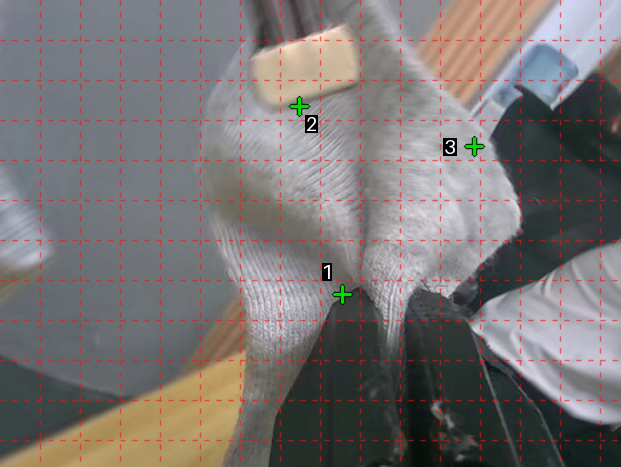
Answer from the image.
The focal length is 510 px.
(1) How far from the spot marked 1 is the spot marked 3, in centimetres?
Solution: ~4.2 cm
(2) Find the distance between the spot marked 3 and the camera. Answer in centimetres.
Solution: ~10.5 cm
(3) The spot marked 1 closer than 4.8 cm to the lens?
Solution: no
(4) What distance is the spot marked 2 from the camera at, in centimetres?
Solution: ~11.7 cm
